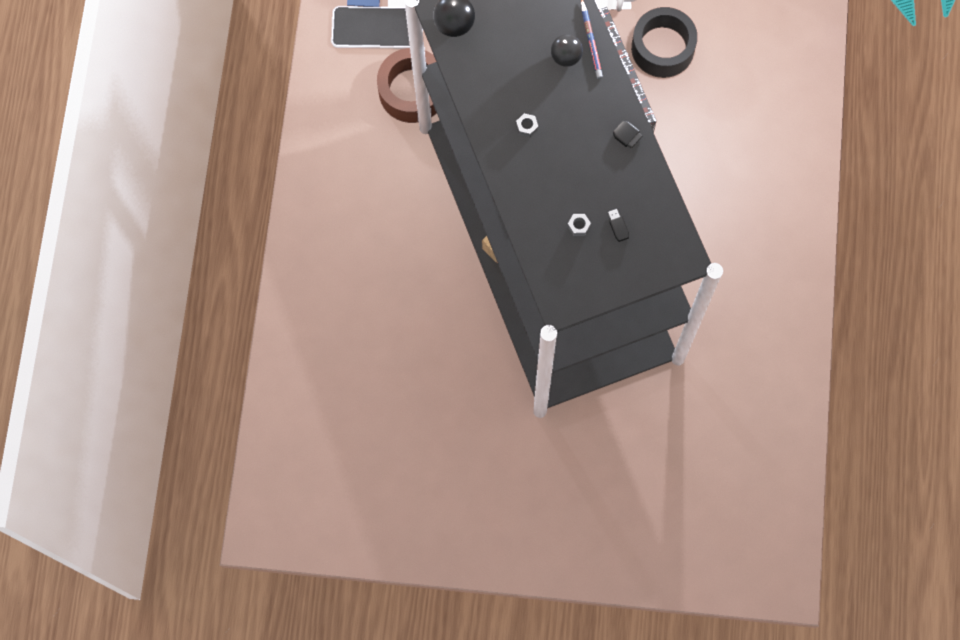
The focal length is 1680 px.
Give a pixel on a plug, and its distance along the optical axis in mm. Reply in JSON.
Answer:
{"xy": [618, 226], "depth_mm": 2195}

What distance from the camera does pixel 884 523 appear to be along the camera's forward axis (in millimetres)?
3179

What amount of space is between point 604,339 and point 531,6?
1.572 ft

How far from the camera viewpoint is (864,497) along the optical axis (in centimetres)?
319.3

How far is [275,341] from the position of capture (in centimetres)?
264.7

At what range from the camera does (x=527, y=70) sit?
2265 mm

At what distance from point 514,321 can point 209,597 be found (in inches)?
36.28

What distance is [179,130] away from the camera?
310.7 cm

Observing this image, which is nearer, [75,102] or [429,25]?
[429,25]

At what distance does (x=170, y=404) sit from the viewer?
128.13 inches

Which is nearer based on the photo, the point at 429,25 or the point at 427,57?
the point at 429,25

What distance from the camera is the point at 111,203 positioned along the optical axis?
8.788 ft

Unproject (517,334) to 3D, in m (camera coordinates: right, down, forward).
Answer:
(0.059, 0.023, 2.633)

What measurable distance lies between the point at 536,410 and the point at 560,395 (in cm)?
5.7

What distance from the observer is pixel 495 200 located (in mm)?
2216

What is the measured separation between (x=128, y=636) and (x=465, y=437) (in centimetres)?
92.3

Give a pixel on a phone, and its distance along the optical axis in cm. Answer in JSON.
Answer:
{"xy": [370, 27], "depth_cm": 278.2}

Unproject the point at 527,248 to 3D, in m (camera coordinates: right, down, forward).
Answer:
(0.062, -0.093, 2.197)

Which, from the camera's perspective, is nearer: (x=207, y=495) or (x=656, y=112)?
(x=656, y=112)
